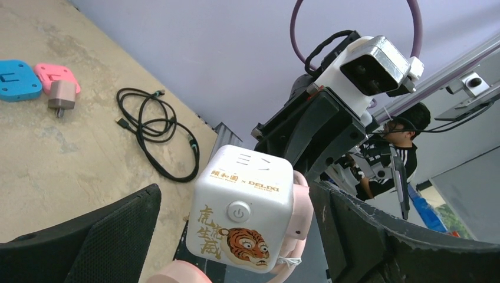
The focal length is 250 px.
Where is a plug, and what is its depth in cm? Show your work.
Position in the image: (63, 88)
Edge pixels: (60, 117), (63, 80)
Size in the image = sqrt((63 - 60)**2 + (117 - 80)**2) = 37 px
Actual size ~ 6.5 cm
Depth = focal length * actual size / size in the image = 250 * 6.5 / 37 = 43.9 cm
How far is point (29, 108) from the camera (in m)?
0.40
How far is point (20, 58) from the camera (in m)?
0.44
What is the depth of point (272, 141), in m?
0.26
